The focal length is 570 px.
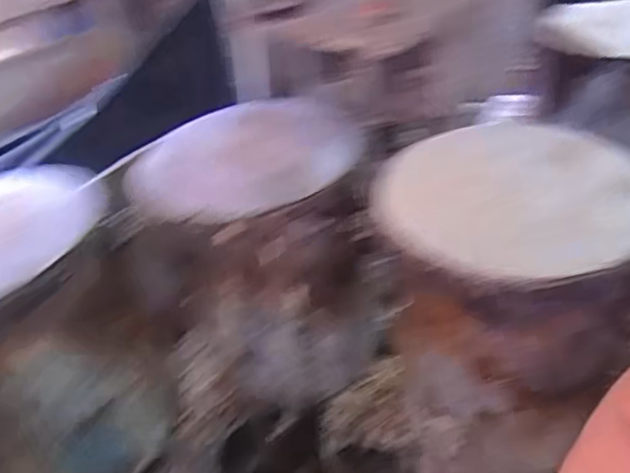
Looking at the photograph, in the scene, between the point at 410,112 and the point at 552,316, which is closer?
the point at 552,316

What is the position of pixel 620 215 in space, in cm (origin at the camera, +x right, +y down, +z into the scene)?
(40.3, -2.8, 73.1)

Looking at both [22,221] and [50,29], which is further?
[50,29]

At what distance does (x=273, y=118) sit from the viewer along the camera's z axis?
3.678ft

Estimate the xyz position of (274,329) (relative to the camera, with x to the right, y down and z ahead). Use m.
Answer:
(-0.070, 0.162, 0.994)

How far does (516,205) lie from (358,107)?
572 mm

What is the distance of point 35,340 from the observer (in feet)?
2.875

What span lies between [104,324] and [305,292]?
36.9cm

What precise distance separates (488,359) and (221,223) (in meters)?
0.427

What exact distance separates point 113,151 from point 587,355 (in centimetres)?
151.9

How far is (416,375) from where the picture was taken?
887 millimetres

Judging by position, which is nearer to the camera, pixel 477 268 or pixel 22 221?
pixel 477 268

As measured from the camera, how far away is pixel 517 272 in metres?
0.676

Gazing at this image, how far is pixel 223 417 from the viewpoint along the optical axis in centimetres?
115.2

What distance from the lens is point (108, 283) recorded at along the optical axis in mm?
996

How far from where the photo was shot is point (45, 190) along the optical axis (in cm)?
106.4

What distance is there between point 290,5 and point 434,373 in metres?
0.793

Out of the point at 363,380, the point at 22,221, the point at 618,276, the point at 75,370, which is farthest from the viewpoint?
the point at 363,380

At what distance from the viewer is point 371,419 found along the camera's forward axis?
109.0 centimetres

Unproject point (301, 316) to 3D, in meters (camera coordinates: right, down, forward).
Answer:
(-0.022, 0.142, 1.003)

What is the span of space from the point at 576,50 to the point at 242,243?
38.98 inches

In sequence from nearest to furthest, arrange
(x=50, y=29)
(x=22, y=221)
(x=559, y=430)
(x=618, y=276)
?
(x=618, y=276)
(x=559, y=430)
(x=22, y=221)
(x=50, y=29)

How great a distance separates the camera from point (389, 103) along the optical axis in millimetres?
1282
